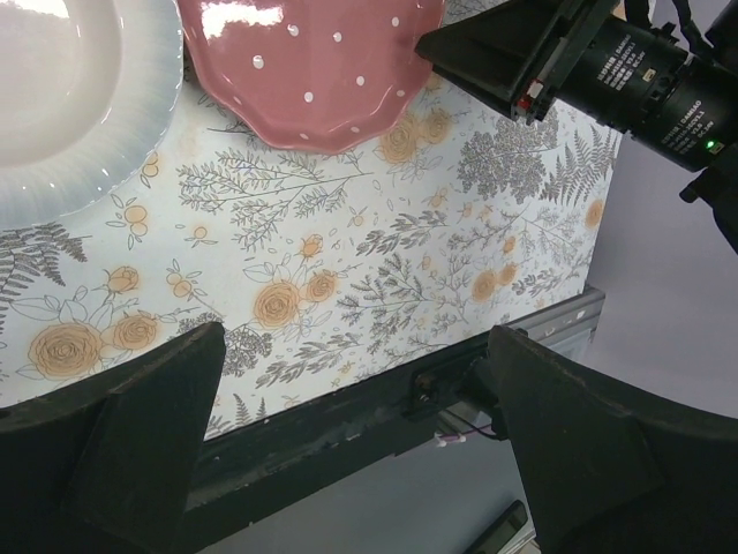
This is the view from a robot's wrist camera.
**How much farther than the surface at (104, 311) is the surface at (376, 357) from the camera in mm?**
167

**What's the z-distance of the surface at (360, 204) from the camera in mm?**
380

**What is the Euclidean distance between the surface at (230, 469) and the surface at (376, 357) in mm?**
171

